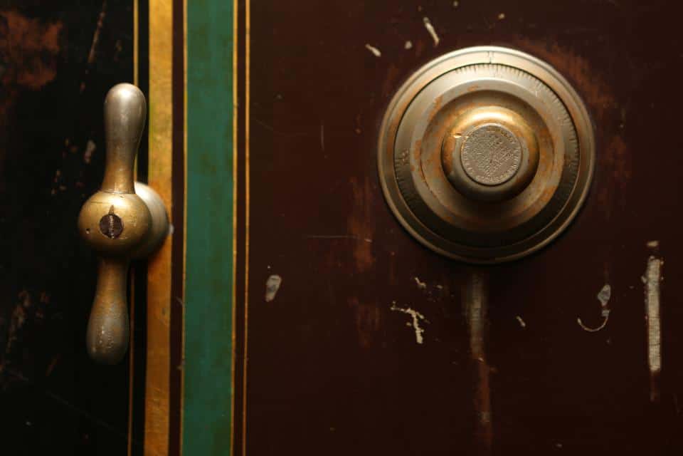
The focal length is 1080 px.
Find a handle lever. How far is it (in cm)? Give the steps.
Location: (119, 224)
Edge pixels: (108, 363), (129, 85)
Span in pixels = √((129 - 108)² + (363 - 85)²) = 279 px
Physical span ≈ 11.2 cm
Distance from the camera = focal length · physical span / span in pixels = 1080 · 11.2 / 279 = 43.4 cm
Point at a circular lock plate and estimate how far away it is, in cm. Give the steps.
Location: (486, 155)
Edge pixels: (397, 217), (574, 91)
Span in pixels = √((574 - 397)² + (217 - 91)²) = 217 px
Physical span ≈ 9.1 cm
Distance from the camera = focal length · physical span / span in pixels = 1080 · 9.1 / 217 = 45.3 cm
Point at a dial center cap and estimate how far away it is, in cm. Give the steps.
Location: (491, 154)
Edge pixels: (469, 177), (511, 131)
Span in pixels = √((511 - 469)² + (177 - 131)²) = 62 px
Physical span ≈ 2.5 cm
Distance from the camera = focal length · physical span / span in pixels = 1080 · 2.5 / 62 = 43.5 cm
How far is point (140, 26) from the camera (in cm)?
45.9
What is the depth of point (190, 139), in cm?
46.1
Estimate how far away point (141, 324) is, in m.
0.463
